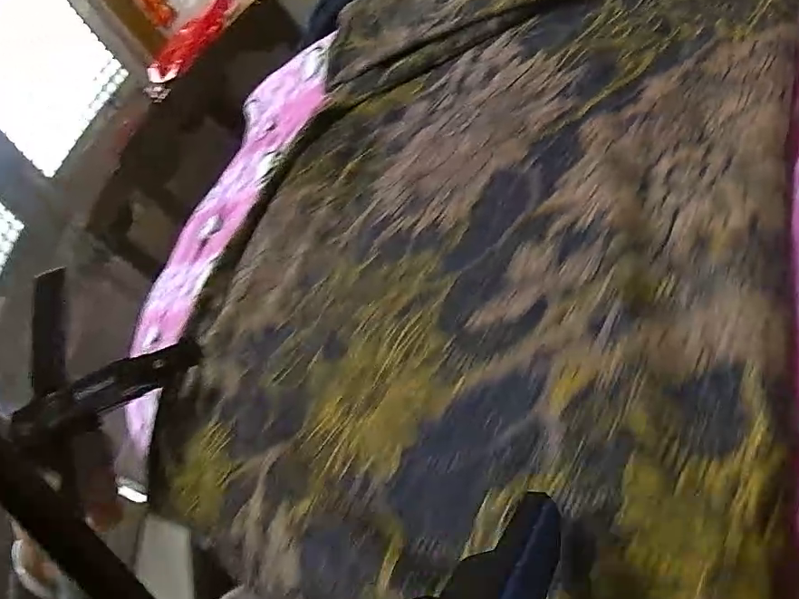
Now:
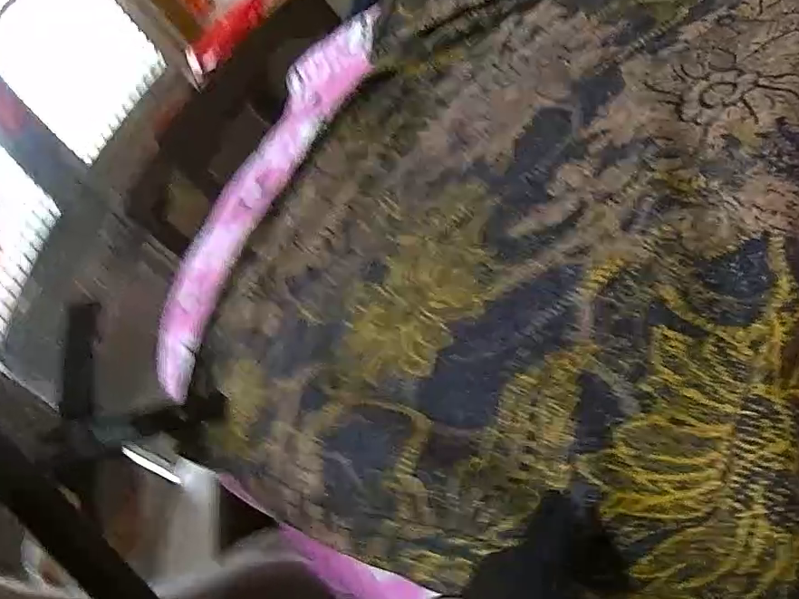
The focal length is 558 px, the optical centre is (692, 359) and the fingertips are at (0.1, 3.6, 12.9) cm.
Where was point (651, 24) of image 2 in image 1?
[613, 73]
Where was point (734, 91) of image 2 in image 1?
[703, 172]
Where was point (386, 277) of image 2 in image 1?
[344, 353]
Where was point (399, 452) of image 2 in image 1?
[375, 565]
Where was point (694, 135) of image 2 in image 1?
[660, 225]
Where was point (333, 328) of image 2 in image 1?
[295, 402]
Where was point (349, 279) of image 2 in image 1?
[307, 349]
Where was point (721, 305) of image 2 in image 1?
[693, 439]
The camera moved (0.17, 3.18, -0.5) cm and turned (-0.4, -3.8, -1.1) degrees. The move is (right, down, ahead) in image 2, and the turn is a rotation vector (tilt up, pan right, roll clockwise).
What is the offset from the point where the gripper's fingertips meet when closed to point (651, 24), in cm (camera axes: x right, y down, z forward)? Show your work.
In image 1: (613, 73)
Lens distortion: too large to triangulate
Estimated depth: about 24.8 cm
Right of the camera: about -2.1 cm
Down from the camera: about -17.2 cm
From the fingertips = (right, down, depth) - fingertips = (-2.1, -17.2, 24.8) - (0.1, 3.6, 12.9) = (-2.2, -20.8, 11.9) cm
Between the fingers? no
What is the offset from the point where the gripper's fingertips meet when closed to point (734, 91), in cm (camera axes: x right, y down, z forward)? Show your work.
In image 1: (703, 172)
Lens distortion: too large to triangulate
Estimated depth: about 17.7 cm
Right of the camera: about 1.5 cm
Down from the camera: about -9.3 cm
From the fingertips = (right, down, depth) - fingertips = (1.5, -9.3, 17.7) - (0.1, 3.6, 12.9) = (1.4, -12.9, 4.8) cm
Between the fingers? no
